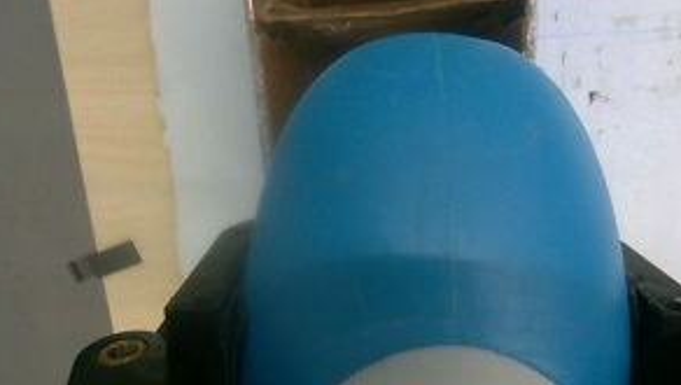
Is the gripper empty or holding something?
The gripper is holding a smooth, rounded blue object.
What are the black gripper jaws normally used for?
They are normally used for gripping and holding objects.
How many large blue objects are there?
There is one large blue object.
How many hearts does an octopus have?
An octopus has three hearts.
Give me the range from the camera to the blue bottle at (434, 255). Report lengths in mm. Leave out the unit.
68
